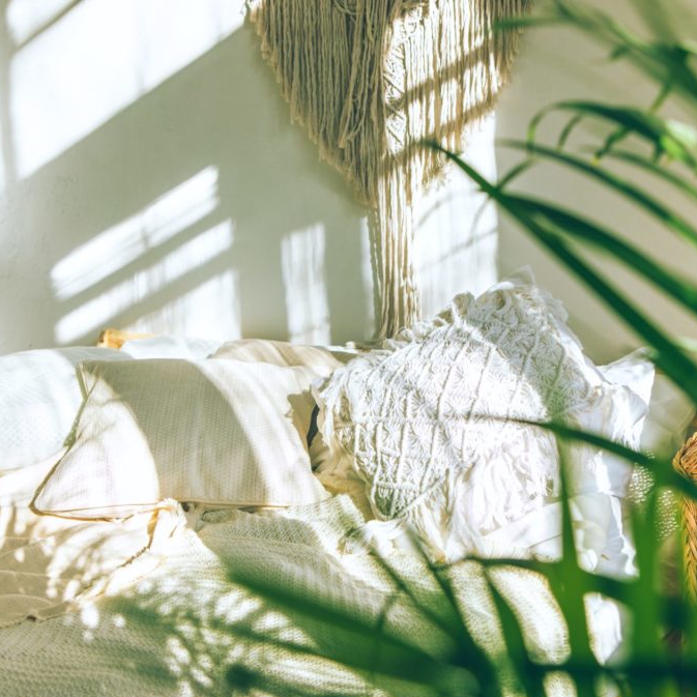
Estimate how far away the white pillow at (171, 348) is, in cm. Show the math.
Endpoints: (121, 346), (217, 349)
Real span ≈ 28.1 cm
Span in the image = √((217 - 121)² + (349 - 346)²) = 96 px
Focal length ≈ 950 px
Depth = focal length × real span / span in the image = 950 × 28.1 / 96 = 278.1 cm
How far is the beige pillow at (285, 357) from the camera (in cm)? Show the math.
Endpoints: (222, 345), (342, 365)
Real span ≈ 33.5 cm
Span in the image = √((342 - 222)² + (365 - 345)²) = 122 px
Depth = focal length × real span / span in the image = 950 × 33.5 / 122 = 260.9 cm
